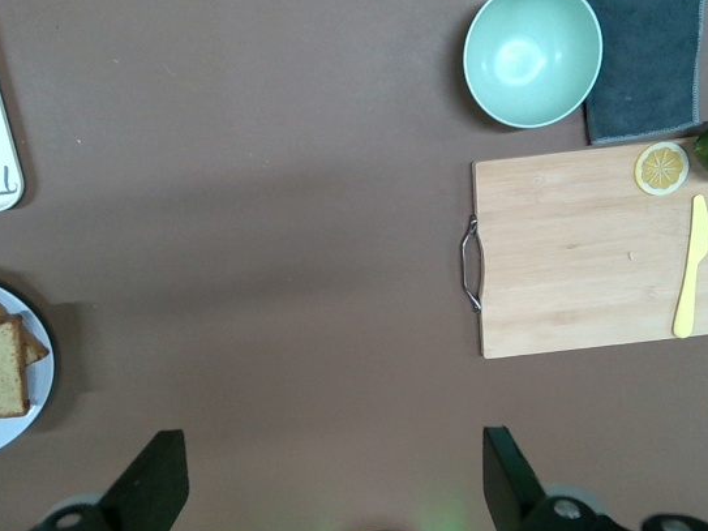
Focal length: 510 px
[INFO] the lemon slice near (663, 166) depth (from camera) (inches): 21.5
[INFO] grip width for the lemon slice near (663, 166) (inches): 2.3
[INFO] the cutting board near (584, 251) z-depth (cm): 57.4
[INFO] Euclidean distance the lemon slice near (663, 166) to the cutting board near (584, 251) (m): 0.122
